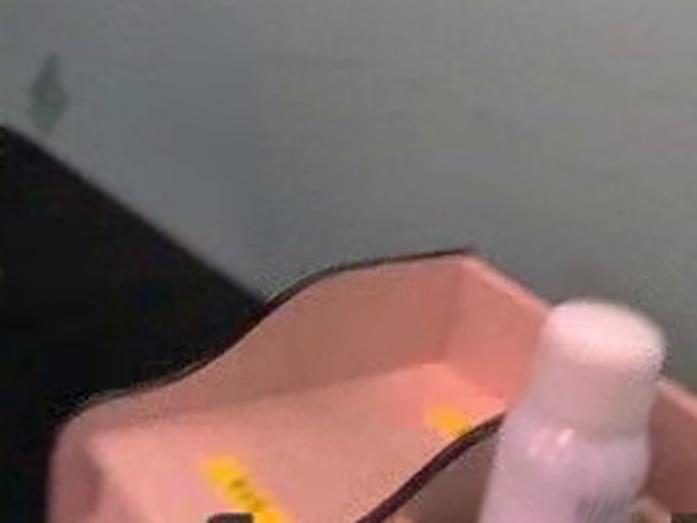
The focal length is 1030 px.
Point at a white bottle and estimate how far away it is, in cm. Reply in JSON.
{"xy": [573, 448], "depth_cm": 28.4}
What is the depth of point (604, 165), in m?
0.494
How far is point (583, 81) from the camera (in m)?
0.496
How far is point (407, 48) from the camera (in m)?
0.577
